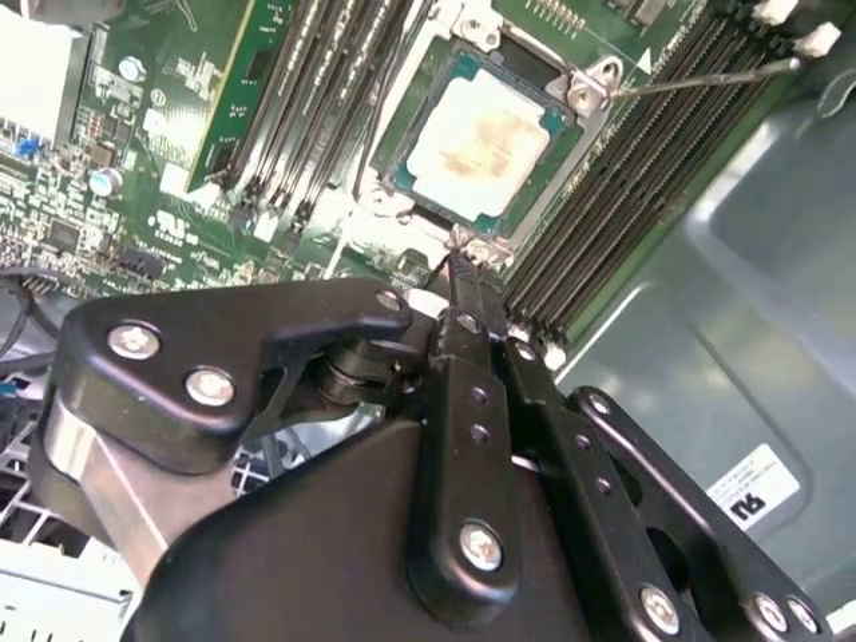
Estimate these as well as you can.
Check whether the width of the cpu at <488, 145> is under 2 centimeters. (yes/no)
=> No
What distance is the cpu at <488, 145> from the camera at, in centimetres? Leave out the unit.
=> 19.5
